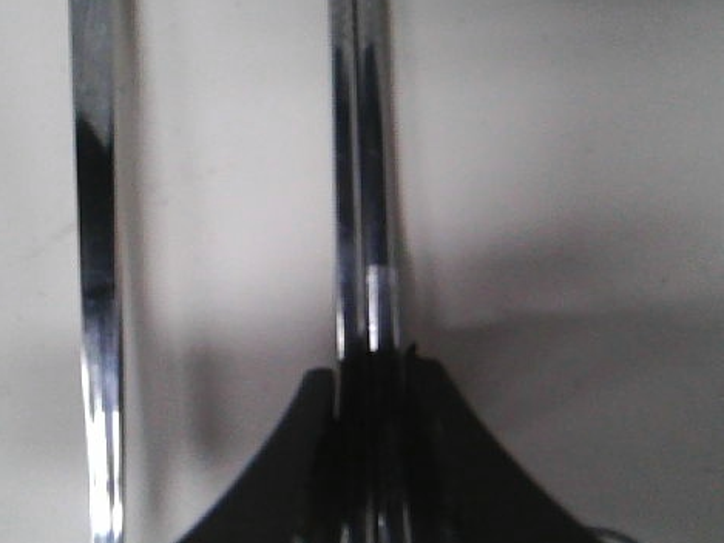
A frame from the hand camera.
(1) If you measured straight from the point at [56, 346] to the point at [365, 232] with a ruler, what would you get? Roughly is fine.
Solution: 0.06 m
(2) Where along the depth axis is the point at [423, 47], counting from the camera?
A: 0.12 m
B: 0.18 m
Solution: A
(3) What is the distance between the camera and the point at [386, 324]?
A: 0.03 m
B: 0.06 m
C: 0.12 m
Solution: C
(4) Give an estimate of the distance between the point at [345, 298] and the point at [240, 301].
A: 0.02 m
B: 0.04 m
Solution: A
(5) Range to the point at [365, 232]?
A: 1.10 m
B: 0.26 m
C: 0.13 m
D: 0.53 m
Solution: C
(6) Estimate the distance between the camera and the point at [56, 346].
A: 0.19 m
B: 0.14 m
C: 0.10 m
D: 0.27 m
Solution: B
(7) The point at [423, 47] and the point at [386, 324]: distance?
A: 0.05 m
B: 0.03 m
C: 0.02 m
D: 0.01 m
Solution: A
